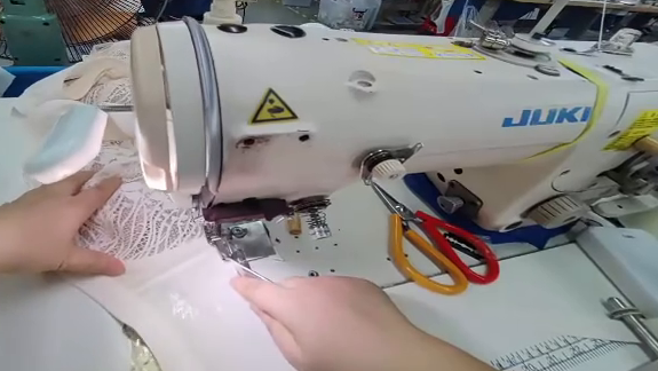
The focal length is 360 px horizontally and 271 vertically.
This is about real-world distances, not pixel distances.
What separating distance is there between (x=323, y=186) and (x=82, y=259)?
0.623 ft

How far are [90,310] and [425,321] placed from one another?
0.838ft

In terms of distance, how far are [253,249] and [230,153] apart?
210 millimetres

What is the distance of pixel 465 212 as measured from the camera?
390mm

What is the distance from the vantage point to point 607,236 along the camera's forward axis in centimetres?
42.8

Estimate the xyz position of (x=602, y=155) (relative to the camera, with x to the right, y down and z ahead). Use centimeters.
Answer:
(20.3, -3.3, 30.3)

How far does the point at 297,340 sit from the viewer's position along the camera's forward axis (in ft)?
0.75

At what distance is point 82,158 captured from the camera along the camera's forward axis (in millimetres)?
129

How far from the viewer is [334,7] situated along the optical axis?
305.7 cm

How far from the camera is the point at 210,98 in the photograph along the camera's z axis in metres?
0.13

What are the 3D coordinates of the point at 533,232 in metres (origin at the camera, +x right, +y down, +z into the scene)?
(0.209, 0.061, 0.424)

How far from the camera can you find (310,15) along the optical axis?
11.394ft

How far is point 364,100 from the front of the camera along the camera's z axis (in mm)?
167

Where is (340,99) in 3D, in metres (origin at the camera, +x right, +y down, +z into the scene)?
(0.005, -0.052, 0.161)

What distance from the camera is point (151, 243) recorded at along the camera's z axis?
301 mm
